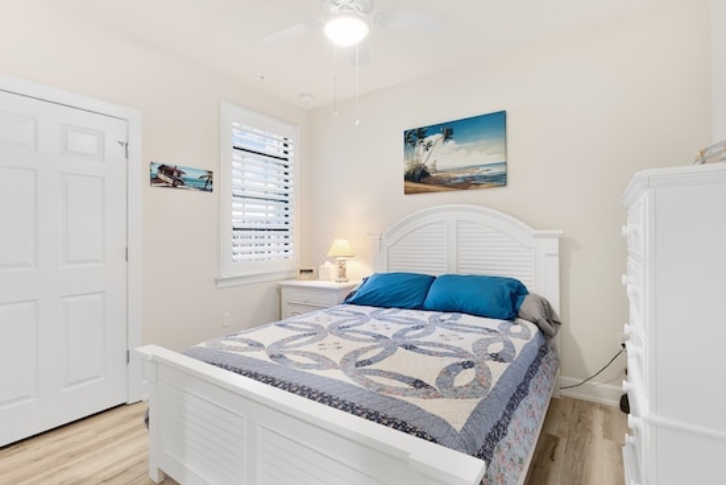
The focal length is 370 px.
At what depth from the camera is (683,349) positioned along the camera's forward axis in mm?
999

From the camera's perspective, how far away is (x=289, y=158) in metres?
4.02

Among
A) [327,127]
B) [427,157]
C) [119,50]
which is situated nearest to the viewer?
[119,50]

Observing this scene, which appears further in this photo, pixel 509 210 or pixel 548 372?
pixel 509 210

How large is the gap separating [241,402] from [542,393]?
1533 mm

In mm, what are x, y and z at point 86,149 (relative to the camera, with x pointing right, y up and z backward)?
(-1861, 626, -2450)

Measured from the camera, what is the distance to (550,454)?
2.04 m

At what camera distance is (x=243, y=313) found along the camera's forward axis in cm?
353

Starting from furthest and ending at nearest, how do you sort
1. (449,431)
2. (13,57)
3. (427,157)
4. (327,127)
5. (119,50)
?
(327,127)
(427,157)
(119,50)
(13,57)
(449,431)

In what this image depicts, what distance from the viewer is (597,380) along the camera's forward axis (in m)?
2.71

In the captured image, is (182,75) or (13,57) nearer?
(13,57)

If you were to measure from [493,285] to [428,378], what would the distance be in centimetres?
137

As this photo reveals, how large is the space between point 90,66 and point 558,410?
13.0 feet

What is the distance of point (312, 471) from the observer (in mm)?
1206

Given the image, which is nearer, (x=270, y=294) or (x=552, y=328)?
(x=552, y=328)

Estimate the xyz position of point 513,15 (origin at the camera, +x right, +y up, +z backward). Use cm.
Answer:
(100, 152, -247)

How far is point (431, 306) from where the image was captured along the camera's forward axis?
9.10ft

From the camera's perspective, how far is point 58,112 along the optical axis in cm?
231

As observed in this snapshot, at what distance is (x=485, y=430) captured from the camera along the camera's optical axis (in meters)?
1.21

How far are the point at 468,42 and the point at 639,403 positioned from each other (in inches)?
102

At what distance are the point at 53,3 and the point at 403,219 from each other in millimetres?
2901

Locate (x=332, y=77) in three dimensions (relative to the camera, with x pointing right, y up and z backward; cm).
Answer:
(-28, 153, -340)

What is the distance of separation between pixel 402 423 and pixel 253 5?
8.24 ft
